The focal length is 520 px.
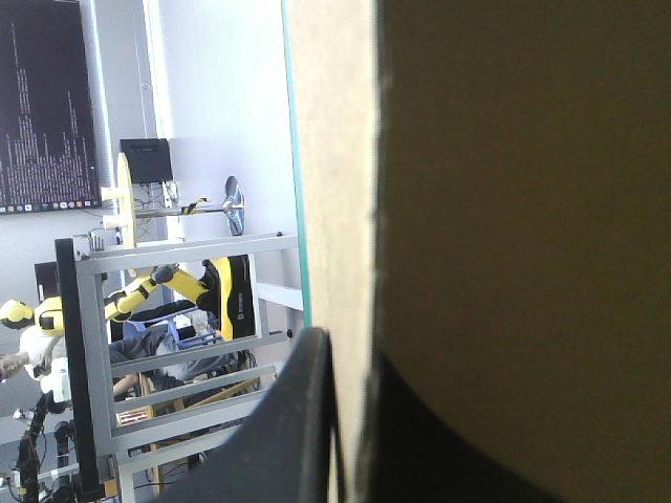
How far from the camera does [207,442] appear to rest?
4.881 feet

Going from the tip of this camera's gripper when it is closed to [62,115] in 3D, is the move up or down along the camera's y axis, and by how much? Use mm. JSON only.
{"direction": "up", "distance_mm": 1106}

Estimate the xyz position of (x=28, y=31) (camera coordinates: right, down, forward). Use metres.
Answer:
(-2.898, -1.861, 5.022)

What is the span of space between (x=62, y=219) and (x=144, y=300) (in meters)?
2.32

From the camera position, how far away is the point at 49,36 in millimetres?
5083

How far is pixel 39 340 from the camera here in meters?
3.23

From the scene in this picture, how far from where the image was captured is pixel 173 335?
139.72 inches

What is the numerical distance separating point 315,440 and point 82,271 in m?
1.66

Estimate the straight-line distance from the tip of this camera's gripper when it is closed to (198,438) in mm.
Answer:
1536

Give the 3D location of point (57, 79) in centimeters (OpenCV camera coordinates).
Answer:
(-266.5, -142.8, 509.5)

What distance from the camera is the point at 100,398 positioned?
1540mm

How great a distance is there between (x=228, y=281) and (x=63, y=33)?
3.60m

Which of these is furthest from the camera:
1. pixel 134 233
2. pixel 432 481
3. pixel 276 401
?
pixel 134 233

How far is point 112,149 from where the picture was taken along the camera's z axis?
5.04 metres

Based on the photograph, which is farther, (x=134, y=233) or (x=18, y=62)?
(x=18, y=62)

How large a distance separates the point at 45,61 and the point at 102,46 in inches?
22.63

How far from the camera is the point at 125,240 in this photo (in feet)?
11.25

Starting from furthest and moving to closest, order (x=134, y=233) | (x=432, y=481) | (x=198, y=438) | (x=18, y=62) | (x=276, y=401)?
(x=18, y=62) → (x=134, y=233) → (x=198, y=438) → (x=276, y=401) → (x=432, y=481)

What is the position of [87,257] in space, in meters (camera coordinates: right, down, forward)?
(-0.753, 0.098, 1.615)

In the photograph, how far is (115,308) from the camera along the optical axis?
314.9 centimetres

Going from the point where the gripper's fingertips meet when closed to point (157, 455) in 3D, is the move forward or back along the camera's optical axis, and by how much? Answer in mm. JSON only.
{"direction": "forward", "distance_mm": 1315}

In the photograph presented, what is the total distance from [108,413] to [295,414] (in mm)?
1685

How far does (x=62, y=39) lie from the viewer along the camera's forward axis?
16.804 feet

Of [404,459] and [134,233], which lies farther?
[134,233]

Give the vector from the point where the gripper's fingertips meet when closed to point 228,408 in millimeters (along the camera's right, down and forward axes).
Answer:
(-286, 473, 1316)

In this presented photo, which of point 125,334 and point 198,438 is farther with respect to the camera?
point 125,334
